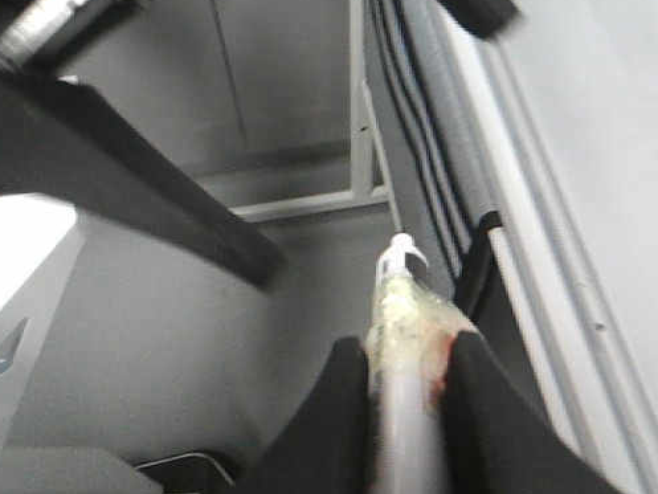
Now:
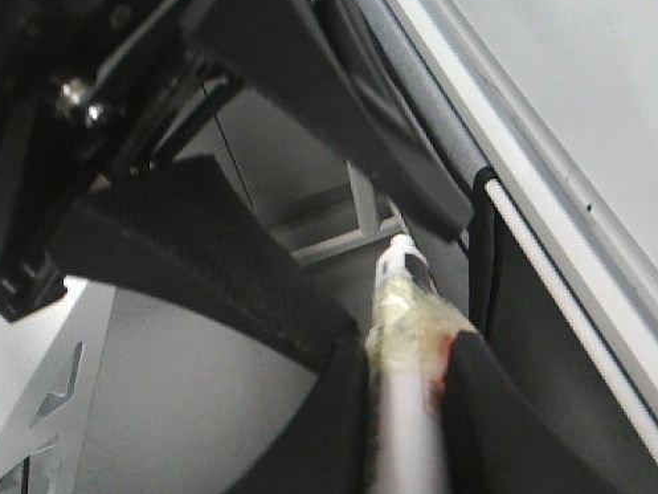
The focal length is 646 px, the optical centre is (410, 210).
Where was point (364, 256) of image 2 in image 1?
[353, 217]
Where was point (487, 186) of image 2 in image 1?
[492, 231]
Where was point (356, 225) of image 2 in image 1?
[349, 186]
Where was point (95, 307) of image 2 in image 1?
[47, 284]
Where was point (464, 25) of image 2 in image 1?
[503, 68]
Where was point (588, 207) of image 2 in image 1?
[599, 326]
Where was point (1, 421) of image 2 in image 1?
out of view
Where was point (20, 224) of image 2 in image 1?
out of view
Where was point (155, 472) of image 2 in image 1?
[103, 393]
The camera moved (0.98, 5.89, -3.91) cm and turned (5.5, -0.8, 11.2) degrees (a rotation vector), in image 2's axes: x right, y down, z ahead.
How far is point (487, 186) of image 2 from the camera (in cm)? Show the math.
In image 1: (492, 231)
Lens distortion: small
With the camera's turn undone = (492, 231) rotated by (-5.5, 0.8, -11.2) degrees = (510, 276)
Shift in y = 276 - 186 = 90 px
Pixels from centre = 276 - 210 = 66 px
Depth = (focal length * move down - pixels from centre * move ahead) / shift = (646 * 5.89 - 66 * (-3.91)) / 90 = (3804.94 - (-258.06)) / 90 = 4063 / 90 = 45.1 cm
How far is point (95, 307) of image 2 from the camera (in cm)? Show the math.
In image 1: (47, 284)
Lens distortion: small
With the camera's turn undone = (47, 284) rotated by (-5.5, 0.8, -11.2) degrees = (79, 416)
Shift in y = 416 - 307 = 109 px
Pixels from centre = 416 - 210 = 206 px
Depth = (focal length * move down - pixels from centre * move ahead) / shift = (646 * 5.89 - 206 * (-3.91)) / 109 = (3804.94 - (-805.46)) / 109 = 4610.4 / 109 = 42.3 cm
